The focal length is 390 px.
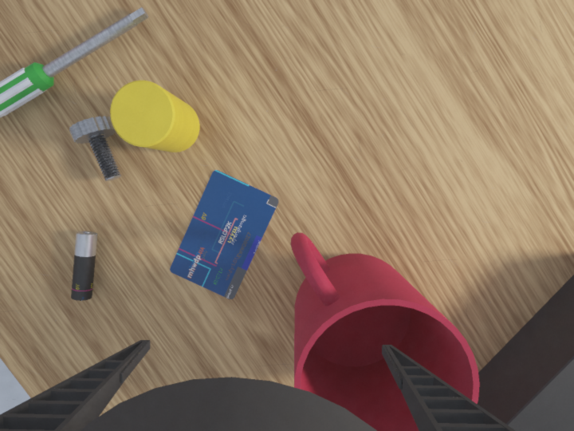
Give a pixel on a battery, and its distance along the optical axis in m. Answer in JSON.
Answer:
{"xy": [84, 265], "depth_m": 0.289}

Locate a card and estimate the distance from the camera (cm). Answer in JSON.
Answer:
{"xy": [224, 235], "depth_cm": 29.7}

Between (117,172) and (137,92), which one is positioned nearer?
(137,92)

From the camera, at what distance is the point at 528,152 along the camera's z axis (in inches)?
11.31

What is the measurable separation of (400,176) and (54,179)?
0.259 meters

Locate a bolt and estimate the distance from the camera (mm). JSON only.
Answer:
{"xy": [97, 140], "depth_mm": 273}

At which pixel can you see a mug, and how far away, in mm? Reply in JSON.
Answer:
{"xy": [361, 334], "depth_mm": 300}

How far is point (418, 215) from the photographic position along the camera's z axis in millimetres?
294

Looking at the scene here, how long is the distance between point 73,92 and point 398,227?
259 mm

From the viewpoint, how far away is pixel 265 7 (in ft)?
0.920

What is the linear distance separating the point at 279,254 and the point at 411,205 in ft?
0.345

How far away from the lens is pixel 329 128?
0.288 m

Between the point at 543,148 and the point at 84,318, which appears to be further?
the point at 84,318

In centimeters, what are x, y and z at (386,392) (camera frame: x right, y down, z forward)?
(6.6, 11.7, 26.2)

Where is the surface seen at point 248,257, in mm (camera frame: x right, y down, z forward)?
(-29, 32, 299)

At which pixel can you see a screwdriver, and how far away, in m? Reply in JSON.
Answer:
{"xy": [44, 75], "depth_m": 0.274}

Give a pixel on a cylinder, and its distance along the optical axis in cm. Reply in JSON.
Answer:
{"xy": [153, 117], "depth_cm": 22.9}

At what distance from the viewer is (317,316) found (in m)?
0.206

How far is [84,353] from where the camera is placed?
1.018 ft

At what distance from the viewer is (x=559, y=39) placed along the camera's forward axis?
0.279 metres

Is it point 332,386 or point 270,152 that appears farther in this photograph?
point 270,152

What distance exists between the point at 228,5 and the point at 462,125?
18.9cm

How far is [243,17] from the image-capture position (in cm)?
28.1
